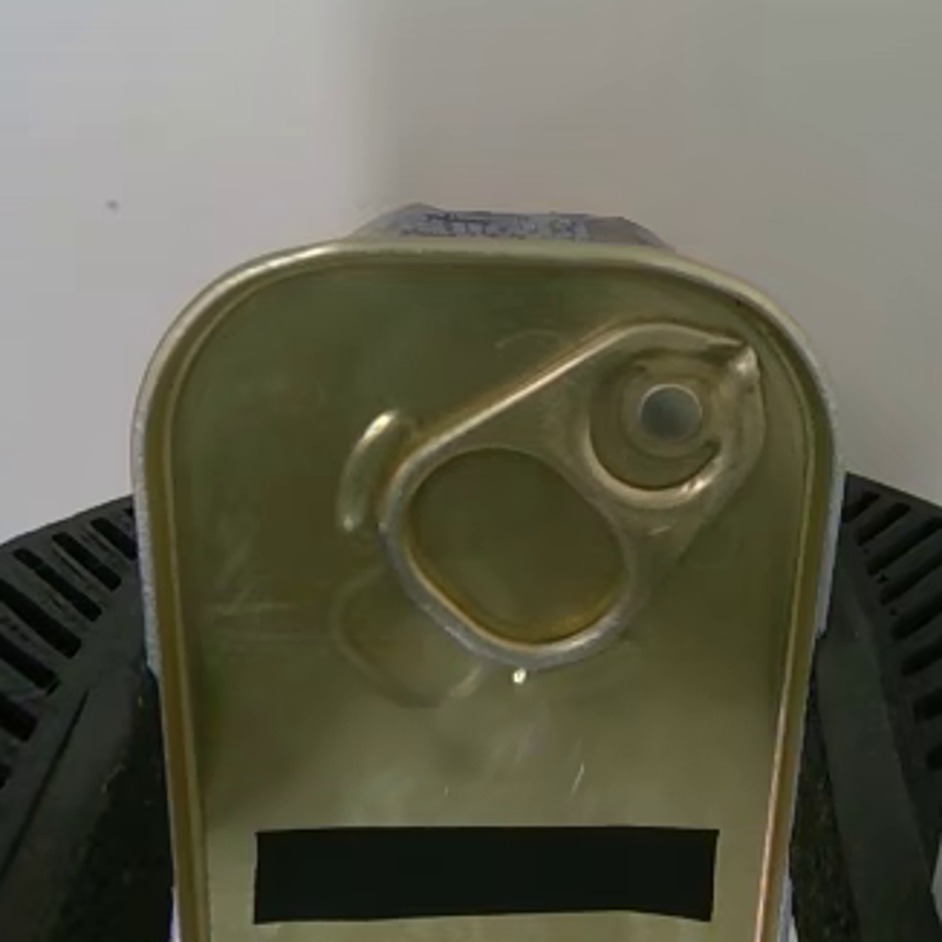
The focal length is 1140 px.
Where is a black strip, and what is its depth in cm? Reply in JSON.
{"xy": [348, 871], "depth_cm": 9.3}
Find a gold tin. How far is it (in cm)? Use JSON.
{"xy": [489, 504], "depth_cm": 8.7}
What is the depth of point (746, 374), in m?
0.09
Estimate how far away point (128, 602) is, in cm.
9.6
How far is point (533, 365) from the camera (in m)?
0.08
